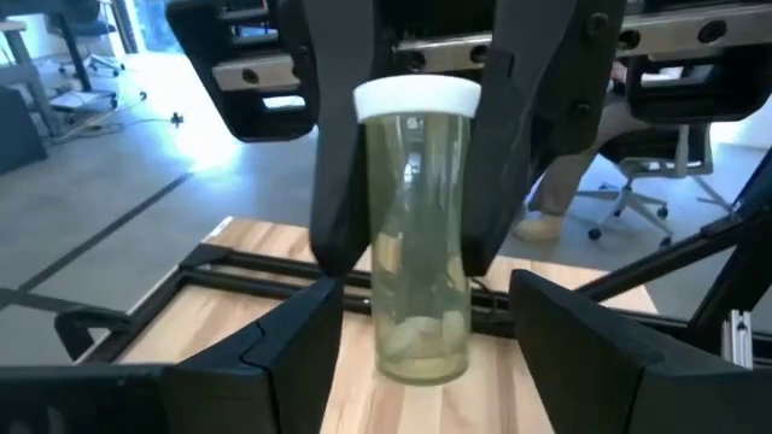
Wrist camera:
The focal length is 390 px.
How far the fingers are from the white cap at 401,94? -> 5.6 centimetres
